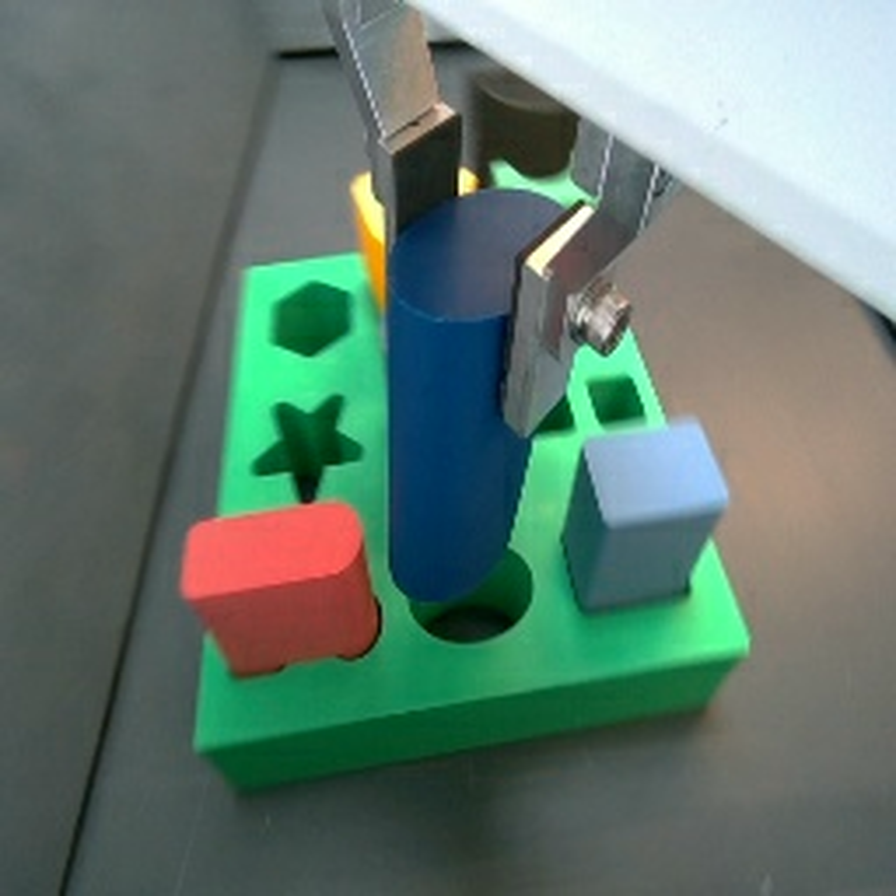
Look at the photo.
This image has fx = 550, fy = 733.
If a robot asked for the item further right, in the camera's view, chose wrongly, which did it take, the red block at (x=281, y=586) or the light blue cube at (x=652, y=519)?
The red block.
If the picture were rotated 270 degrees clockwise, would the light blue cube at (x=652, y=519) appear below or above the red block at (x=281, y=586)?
Above.
